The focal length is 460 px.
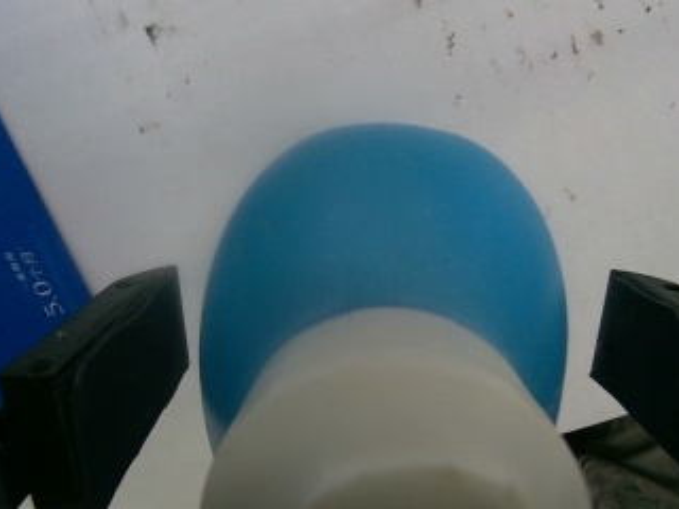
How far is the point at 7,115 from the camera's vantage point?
0.22m

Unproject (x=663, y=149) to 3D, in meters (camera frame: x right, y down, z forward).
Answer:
(0.149, -0.048, 0.209)

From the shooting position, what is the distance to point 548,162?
0.698 feet

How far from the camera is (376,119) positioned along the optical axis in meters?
0.21

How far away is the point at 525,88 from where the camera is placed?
0.673 ft

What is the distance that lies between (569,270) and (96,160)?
0.23m

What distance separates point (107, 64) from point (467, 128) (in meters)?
0.17

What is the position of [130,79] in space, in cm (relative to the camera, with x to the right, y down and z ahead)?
(-9.6, -8.0, 21.1)

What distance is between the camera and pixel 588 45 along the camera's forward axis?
20.0 cm

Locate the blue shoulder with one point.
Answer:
(385,223)

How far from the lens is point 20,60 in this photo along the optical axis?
0.690ft

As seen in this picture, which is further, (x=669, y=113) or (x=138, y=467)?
(x=138, y=467)

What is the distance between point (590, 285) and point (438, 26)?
5.62 inches

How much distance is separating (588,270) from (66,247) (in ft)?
0.84

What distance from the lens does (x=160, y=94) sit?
0.694 feet

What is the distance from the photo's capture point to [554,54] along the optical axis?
0.661ft
